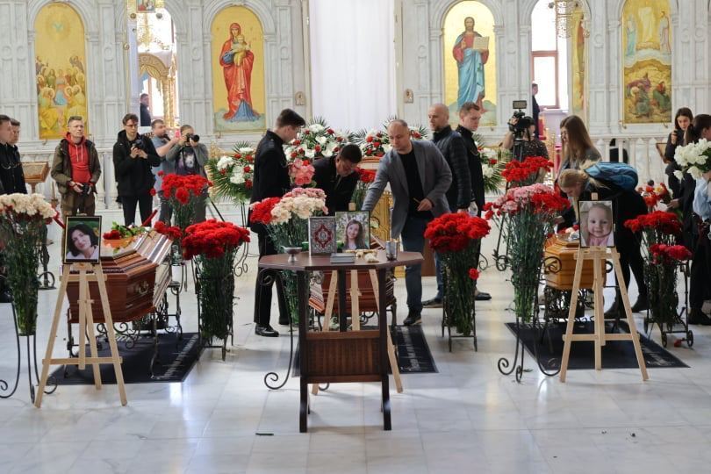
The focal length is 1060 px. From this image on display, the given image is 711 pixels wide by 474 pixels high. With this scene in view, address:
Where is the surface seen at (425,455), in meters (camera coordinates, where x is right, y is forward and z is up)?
(0.30, 4.54, -0.94)

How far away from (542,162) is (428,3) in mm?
10273

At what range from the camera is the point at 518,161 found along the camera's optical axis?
1017 centimetres

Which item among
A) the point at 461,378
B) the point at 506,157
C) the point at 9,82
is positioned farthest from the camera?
the point at 9,82

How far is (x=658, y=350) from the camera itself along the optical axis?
21.6ft

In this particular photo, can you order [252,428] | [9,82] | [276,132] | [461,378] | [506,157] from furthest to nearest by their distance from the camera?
[9,82]
[506,157]
[276,132]
[461,378]
[252,428]

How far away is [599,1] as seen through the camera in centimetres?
1914

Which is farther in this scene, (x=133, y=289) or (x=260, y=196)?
(x=260, y=196)

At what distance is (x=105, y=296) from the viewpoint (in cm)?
550

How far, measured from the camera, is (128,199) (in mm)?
11602

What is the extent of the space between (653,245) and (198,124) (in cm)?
1386

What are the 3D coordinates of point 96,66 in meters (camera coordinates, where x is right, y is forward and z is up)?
(-4.76, 19.44, 3.14)

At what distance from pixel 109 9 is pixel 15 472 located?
1614 centimetres

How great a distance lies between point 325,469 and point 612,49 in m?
16.2

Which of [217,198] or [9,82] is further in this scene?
[9,82]

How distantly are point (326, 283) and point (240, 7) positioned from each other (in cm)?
1364

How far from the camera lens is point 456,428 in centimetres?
494

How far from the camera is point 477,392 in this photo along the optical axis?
563cm

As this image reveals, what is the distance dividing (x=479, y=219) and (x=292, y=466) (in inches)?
118

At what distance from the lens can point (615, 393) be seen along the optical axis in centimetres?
552

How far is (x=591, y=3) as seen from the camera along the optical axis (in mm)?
19203

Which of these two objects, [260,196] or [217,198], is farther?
[217,198]

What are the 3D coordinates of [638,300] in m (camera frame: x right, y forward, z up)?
(2.11, 7.89, -0.48)
